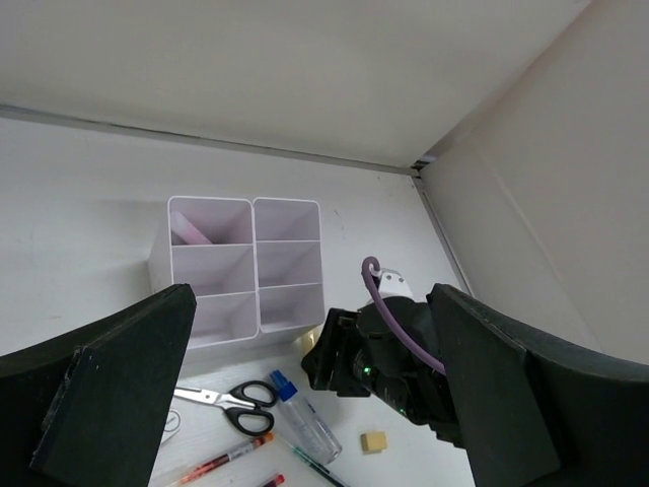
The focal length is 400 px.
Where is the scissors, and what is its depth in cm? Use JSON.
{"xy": [237, 405], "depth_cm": 47.2}
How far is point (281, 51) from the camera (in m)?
0.563
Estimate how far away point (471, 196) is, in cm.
91.3
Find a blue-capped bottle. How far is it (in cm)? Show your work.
Location: (316, 436)
Edges: (269, 375), (333, 459)
Size in pixels = sqrt((333 - 269)^2 + (459 - 375)^2) = 106 px
True size ≈ 13.1 cm
Depth = focal length * true size / size in pixels = 400 * 13.1 / 106 = 49.4 cm
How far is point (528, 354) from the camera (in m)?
0.080
